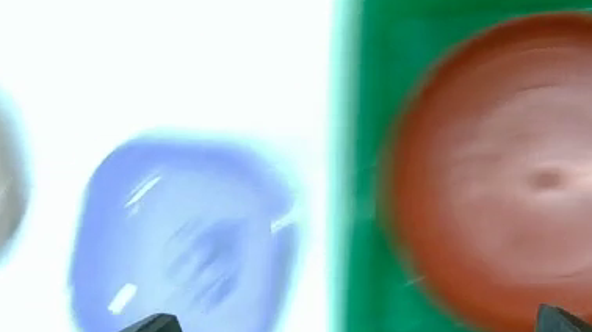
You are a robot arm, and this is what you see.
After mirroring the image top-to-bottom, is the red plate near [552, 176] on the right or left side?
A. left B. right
B
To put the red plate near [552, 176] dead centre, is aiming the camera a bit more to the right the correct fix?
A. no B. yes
B
